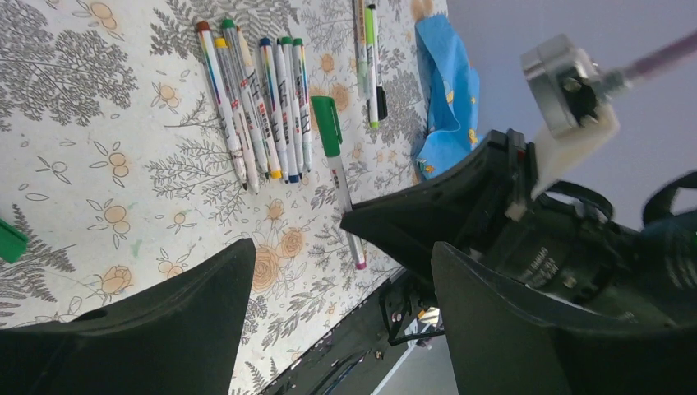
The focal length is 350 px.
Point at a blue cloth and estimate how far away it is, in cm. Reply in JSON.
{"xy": [454, 139], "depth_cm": 53.7}
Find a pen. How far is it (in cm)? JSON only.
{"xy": [201, 26], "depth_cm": 26.9}
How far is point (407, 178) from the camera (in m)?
0.51
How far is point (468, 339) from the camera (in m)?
0.10
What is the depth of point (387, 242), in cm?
25.2
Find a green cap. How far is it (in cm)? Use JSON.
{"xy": [330, 141], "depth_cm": 23.9}
